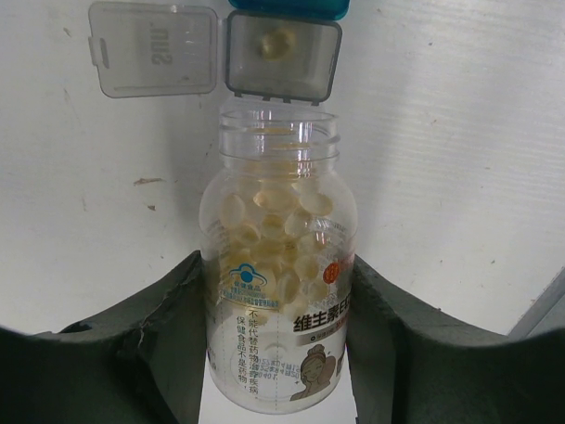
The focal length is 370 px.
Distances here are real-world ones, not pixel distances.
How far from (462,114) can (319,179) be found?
93 mm

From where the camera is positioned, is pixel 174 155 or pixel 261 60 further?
pixel 174 155

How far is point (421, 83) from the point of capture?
14.9cm

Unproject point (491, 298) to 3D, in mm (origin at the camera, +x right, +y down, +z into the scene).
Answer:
(129, 53, 223)

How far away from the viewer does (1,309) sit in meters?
0.247

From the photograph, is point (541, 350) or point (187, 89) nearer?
point (541, 350)

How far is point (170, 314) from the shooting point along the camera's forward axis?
0.281 ft

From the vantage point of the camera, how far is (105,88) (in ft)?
0.373

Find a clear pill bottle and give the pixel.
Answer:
(278,265)

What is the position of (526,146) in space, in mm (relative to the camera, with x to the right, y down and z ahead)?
(110, -30, 164)

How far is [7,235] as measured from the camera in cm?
20.6

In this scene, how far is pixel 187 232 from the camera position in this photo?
20.0 centimetres

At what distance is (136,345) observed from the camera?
0.067 m

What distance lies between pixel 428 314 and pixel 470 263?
14.6 centimetres

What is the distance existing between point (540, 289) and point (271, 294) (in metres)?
0.199

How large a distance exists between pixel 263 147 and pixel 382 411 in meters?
0.070

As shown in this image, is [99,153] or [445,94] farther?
[99,153]

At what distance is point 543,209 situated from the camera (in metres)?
0.184
